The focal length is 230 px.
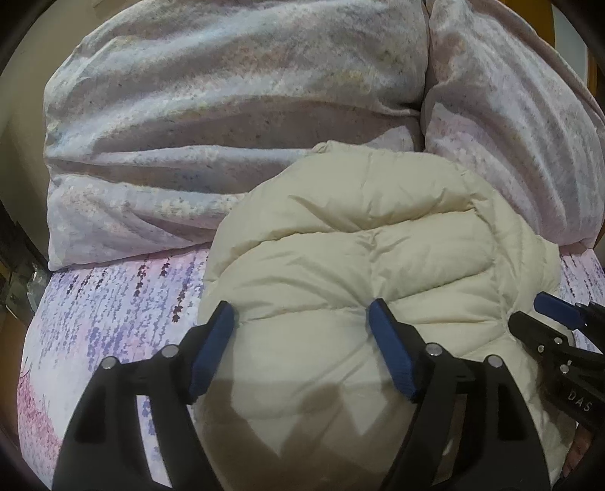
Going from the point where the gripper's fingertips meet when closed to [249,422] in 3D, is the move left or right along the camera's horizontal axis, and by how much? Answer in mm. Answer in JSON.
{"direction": "left", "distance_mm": 22}

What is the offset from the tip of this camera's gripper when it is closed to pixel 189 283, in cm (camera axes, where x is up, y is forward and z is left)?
(-0.4, 9.4, 11.8)

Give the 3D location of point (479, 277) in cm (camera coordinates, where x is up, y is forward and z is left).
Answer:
(-1.7, 10.0, -9.8)

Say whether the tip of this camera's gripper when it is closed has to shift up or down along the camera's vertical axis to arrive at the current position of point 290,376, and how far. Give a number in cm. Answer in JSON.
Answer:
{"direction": "down", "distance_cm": 1.9}

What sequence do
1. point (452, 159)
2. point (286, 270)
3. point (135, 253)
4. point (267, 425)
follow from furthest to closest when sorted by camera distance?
point (135, 253), point (452, 159), point (286, 270), point (267, 425)

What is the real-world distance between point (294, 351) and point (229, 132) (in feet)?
0.605

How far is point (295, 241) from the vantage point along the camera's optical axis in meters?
0.122

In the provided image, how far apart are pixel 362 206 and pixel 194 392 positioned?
0.118m

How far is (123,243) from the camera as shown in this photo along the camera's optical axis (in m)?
0.223

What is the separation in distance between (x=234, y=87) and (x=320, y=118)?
0.082 m

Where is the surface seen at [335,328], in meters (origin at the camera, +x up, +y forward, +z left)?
(-0.037, 0.100, -0.016)

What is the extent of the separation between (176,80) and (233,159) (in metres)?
0.101

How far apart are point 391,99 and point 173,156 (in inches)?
8.72

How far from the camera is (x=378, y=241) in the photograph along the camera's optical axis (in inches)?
4.74

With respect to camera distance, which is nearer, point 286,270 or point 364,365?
point 364,365

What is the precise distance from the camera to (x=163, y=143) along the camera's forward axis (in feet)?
0.595

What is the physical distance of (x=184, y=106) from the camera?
158 millimetres

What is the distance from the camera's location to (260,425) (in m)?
0.075

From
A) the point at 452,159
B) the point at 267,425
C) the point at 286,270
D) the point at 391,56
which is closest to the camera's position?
the point at 267,425

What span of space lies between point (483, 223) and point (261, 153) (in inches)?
7.16

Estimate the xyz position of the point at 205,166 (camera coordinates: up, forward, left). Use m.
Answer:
(0.074, 0.192, 0.087)

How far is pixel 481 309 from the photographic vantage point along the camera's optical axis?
0.294ft

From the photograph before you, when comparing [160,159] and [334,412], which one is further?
[160,159]

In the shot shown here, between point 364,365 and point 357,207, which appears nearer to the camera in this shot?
point 364,365

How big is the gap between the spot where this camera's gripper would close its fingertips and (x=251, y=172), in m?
0.130

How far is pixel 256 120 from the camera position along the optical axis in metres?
0.179

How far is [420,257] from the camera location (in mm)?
110
